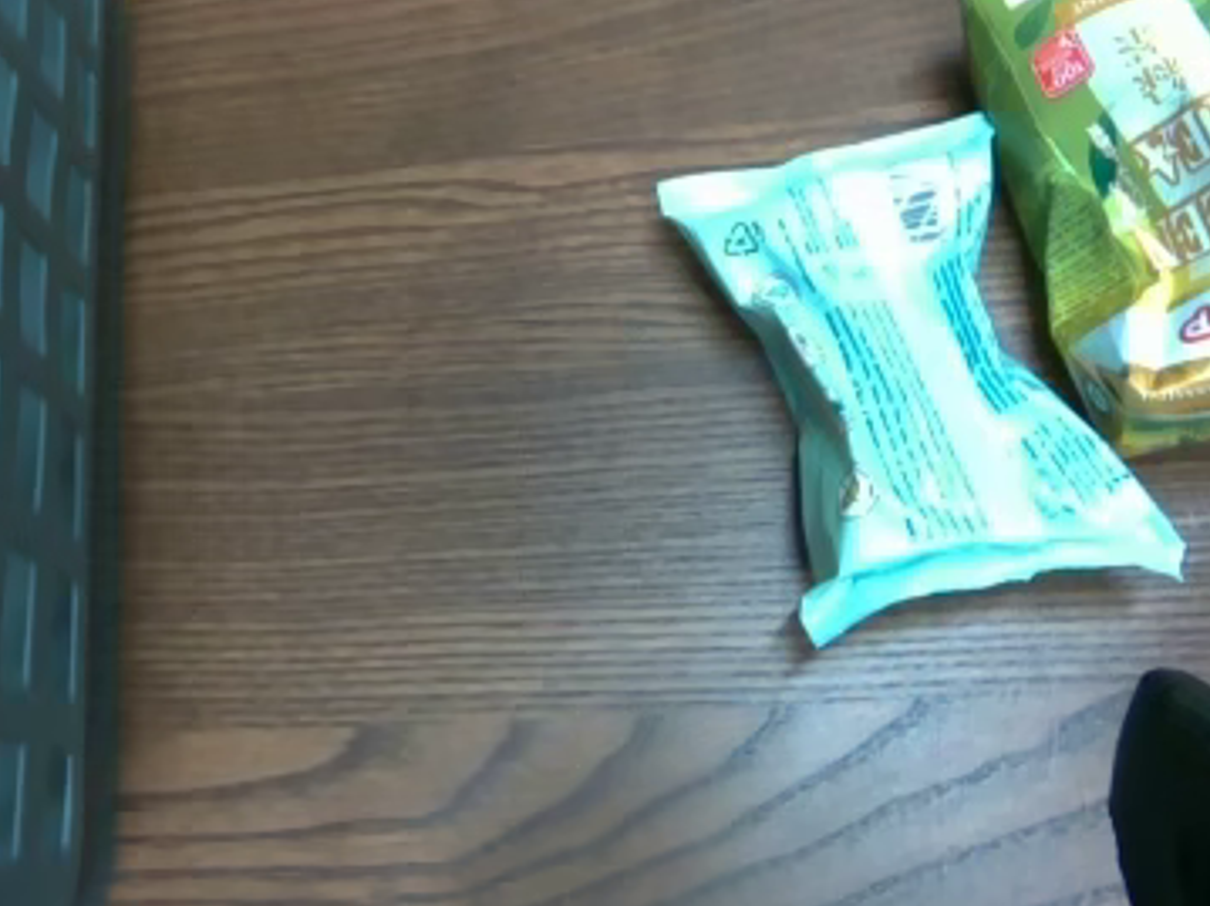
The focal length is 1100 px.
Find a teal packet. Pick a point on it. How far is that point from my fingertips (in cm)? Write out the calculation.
Where the fingertips would meet: pixel (509, 730), depth ≈ 9.5 cm
Teal packet: pixel (969, 493), depth ≈ 23.7 cm
Ahead = object depth − fingertip depth = 23.7 − 9.5 = 14.2 cm
Right of the fingertips ≈ 9.9 cm
Down from the fingertips ≈ -0.1 cm
Straight-line distance = √(ahead² + right² + down²) = √(14.2² + 9.9² + (-0.1)²) = 17.3 cm
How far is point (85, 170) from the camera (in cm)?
29.6
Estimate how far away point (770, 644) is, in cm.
26.6
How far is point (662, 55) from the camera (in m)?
0.340
